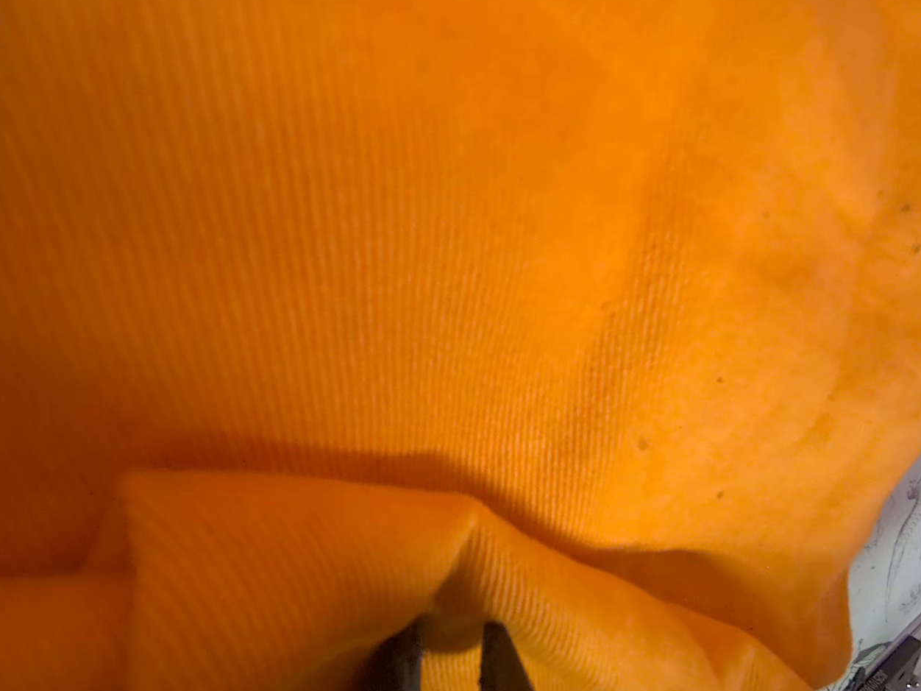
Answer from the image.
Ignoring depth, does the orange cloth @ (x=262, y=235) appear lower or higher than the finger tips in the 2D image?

In the 2D image, the orange cloth @ (x=262, y=235) appears higher than the finger tips.

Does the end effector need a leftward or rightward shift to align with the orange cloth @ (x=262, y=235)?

I'm going with left.

